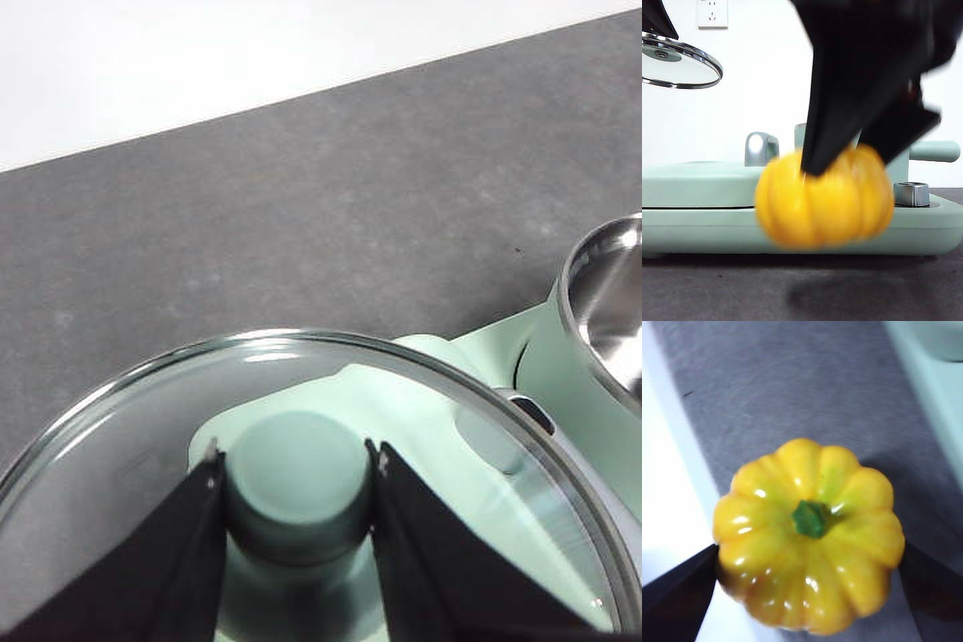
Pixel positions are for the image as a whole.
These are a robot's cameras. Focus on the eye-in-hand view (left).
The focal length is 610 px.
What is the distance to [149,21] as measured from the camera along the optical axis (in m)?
0.523

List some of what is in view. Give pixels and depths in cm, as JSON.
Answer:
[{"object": "lid", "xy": [130, 443], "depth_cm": 16.7}]

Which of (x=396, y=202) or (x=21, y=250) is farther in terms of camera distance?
(x=396, y=202)

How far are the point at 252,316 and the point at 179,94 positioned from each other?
0.263 meters

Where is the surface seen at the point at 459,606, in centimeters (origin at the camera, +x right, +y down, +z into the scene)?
(1.6, 3.3, 7.2)

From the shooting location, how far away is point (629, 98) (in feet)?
2.219

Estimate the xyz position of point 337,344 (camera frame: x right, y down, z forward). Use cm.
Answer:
(0.5, 0.7, 19.0)

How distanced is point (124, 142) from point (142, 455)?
49.8cm

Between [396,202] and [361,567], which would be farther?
[396,202]

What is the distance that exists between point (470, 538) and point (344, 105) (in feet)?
2.040

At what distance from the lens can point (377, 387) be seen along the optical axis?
18.3cm

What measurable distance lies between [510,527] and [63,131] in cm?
54.2

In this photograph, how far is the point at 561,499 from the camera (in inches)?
6.21

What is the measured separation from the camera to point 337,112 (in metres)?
0.641

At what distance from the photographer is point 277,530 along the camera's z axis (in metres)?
0.104

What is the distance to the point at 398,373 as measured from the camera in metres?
0.183

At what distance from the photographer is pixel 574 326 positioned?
0.292 meters

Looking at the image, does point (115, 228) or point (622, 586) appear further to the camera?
point (115, 228)
